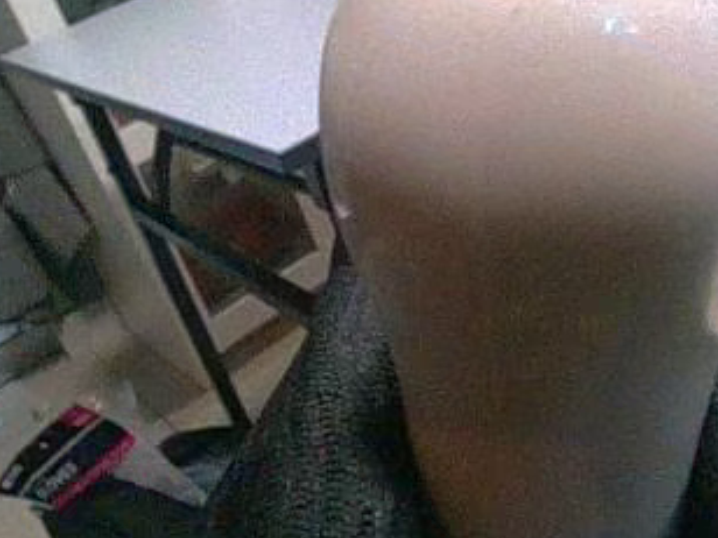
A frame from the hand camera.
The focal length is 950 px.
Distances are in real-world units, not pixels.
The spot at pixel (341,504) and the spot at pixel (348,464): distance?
0.3 cm

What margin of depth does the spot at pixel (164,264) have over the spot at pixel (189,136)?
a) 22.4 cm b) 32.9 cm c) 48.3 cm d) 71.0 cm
c)

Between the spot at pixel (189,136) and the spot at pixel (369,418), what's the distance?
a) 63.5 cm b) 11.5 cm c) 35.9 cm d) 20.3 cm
a)

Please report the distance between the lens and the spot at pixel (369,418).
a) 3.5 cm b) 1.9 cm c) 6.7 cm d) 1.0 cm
c)

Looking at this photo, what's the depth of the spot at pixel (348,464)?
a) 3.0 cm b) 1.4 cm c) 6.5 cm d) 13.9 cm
c)

